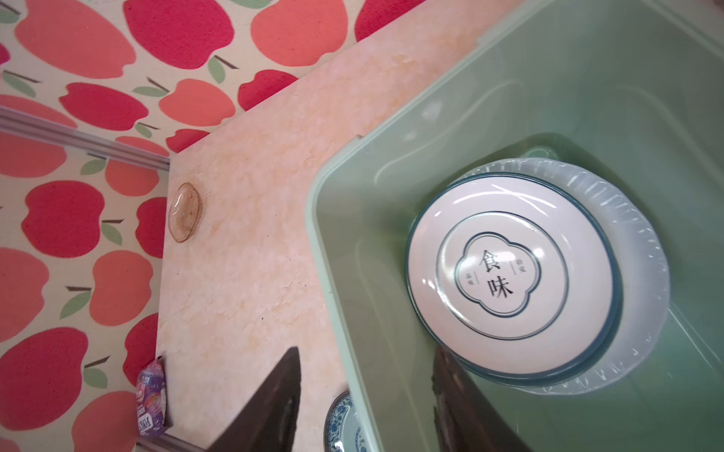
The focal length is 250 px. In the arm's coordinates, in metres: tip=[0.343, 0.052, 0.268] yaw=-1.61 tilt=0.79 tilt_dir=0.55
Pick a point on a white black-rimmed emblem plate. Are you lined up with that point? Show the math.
White black-rimmed emblem plate: pixel (505, 274)
Spot straight below the gripper: (456, 302)
Error right in the image ≈ 0.047 m
Error up in the image ≈ 0.028 m
Image right, in the arm's axes = (cos(yaw), sin(yaw)) = (cos(-1.61), sin(-1.61)) = (-0.039, -0.999)
Image up, in the arm's axes = (-sin(yaw), cos(yaw)) = (0.999, -0.039)
Move = error right * image right + error up * image up = 0.047 * (-0.039, -0.999) + 0.028 * (0.999, -0.039) = (0.026, -0.048) m
Target = tip + move = (0.343, 0.052) + (0.026, -0.048) = (0.369, 0.004) m
Distance to move = sqrt(0.026^2 + (-0.048)^2) = 0.055 m
Lined up (within 0.02 m)? 0.055 >= 0.02, so no
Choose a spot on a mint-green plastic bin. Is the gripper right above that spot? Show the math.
Mint-green plastic bin: pixel (325, 235)
Spot straight below the gripper: (456, 302)
Error right in the image ≈ -0.078 m
Error up in the image ≈ 0.057 m
Image right, in the arm's axes = (cos(yaw), sin(yaw)) = (cos(-1.61), sin(-1.61)) = (-0.039, -0.999)
Image up, in the arm's axes = (-sin(yaw), cos(yaw)) = (0.999, -0.039)
Move = error right * image right + error up * image up = -0.078 * (-0.039, -0.999) + 0.057 * (0.999, -0.039) = (0.060, 0.076) m
Target = tip + move = (0.343, 0.052) + (0.060, 0.076) = (0.403, 0.128) m
Distance to move = sqrt(0.060^2 + 0.076^2) = 0.097 m
Lined up (within 0.02 m)? 0.097 >= 0.02, so no
